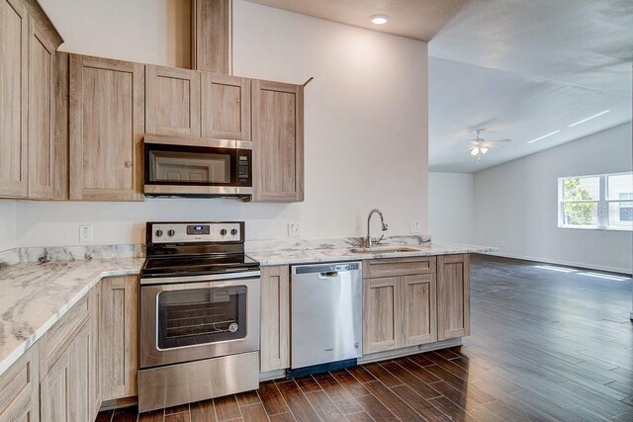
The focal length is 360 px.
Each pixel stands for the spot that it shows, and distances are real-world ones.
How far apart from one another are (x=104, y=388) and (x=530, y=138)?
329 inches

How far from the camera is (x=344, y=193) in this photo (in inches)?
133

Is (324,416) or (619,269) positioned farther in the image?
(619,269)

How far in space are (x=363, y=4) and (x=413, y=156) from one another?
1.48 meters

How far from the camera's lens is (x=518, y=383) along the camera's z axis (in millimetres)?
2607

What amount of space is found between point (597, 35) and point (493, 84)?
162cm

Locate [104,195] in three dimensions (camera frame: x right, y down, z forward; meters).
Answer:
(-1.42, -0.11, 2.40)

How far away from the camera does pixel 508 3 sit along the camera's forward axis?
9.50 feet

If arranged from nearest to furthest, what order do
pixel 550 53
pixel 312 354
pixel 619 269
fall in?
pixel 312 354
pixel 550 53
pixel 619 269

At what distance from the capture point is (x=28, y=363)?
1161 millimetres

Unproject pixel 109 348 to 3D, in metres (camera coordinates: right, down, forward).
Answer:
(-1.26, 0.83, 2.17)

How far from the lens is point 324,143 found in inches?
130

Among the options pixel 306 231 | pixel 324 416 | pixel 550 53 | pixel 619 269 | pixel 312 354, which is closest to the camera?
pixel 324 416

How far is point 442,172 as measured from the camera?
33.8ft

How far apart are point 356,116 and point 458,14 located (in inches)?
48.1

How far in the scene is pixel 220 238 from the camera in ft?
9.21

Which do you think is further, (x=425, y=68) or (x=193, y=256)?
(x=425, y=68)

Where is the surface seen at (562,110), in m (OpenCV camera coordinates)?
(4.20, -1.72, 6.12)

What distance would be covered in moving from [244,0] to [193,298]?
8.02 ft

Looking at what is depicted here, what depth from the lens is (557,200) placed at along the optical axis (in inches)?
322

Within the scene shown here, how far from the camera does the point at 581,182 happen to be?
25.6 ft

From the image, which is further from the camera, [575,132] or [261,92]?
[575,132]

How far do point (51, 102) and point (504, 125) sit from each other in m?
6.82
